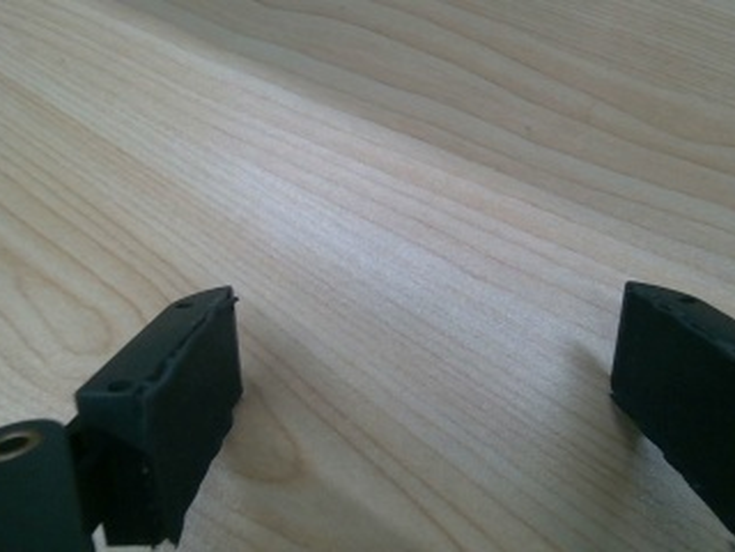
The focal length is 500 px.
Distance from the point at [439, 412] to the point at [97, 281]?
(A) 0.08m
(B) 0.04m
A
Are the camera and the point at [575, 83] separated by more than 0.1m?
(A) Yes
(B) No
A
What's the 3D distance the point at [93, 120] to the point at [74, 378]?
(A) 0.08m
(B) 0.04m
A
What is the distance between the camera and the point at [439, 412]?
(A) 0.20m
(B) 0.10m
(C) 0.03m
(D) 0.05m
B
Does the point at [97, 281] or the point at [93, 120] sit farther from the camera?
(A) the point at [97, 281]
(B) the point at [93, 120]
B
